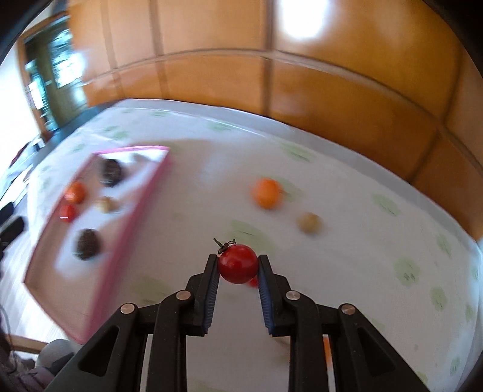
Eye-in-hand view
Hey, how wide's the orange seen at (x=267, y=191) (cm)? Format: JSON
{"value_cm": 3.9}
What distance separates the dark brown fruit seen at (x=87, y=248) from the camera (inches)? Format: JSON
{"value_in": 6.7}
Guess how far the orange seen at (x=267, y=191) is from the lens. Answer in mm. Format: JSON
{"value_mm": 224}
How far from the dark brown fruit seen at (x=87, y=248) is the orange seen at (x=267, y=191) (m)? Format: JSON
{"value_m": 0.238}
